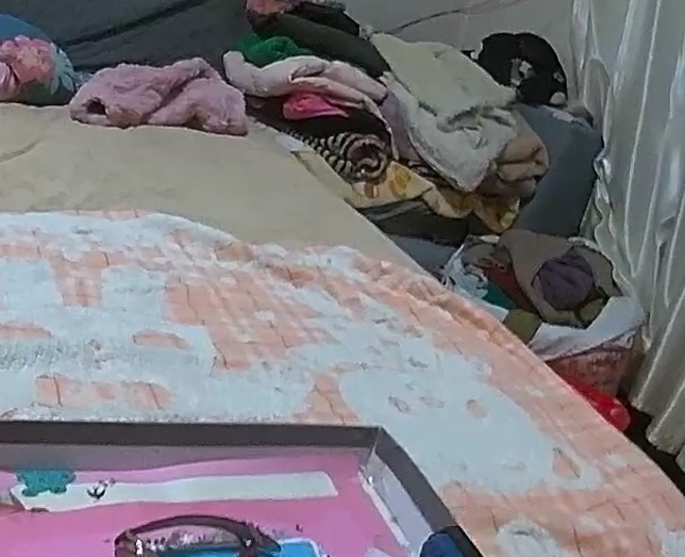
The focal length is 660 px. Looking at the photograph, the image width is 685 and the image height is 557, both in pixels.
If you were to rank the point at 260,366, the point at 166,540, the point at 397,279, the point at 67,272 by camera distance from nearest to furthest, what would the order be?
the point at 166,540 < the point at 260,366 < the point at 67,272 < the point at 397,279

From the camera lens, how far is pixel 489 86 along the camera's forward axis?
2.03 m

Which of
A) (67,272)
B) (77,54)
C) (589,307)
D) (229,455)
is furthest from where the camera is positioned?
(77,54)

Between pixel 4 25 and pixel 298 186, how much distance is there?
32.33 inches

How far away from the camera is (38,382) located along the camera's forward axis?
1.477ft

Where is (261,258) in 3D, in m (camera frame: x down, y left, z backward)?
(-0.025, 0.100, -0.809)

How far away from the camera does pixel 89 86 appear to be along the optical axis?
54.11 inches

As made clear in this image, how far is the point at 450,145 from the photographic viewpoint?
182.9cm

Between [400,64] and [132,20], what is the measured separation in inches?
33.06

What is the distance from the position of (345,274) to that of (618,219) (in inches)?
55.20

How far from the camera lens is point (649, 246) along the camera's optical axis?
183.1 cm

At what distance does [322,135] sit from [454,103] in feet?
1.38

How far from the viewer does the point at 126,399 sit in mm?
472

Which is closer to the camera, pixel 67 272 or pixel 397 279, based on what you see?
pixel 67 272

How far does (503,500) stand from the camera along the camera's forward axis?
0.51m

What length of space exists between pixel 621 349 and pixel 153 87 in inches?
52.29

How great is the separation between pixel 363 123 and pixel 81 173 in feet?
3.15

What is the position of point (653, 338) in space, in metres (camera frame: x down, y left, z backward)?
(0.138, -0.917, -1.747)

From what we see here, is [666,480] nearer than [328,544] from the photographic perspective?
No

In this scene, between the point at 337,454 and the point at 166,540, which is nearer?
the point at 166,540

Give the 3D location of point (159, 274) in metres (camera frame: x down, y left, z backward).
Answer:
(-0.006, 0.203, -0.709)

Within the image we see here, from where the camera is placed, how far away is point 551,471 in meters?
0.57

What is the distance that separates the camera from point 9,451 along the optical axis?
0.35 metres
